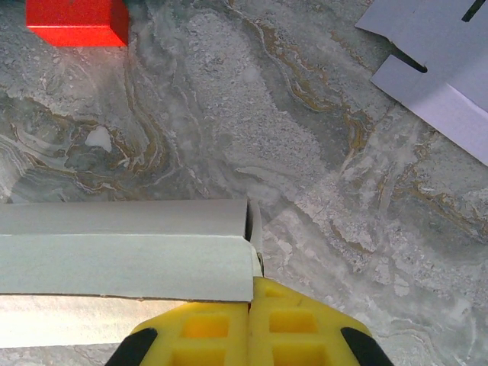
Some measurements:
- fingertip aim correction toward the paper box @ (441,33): 14.0 cm to the right and 7.9 cm up.
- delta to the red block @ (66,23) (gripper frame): 12.3 cm to the left, 8.5 cm up and 16.1 cm forward.
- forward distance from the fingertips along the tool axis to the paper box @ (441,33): 16.6 cm.
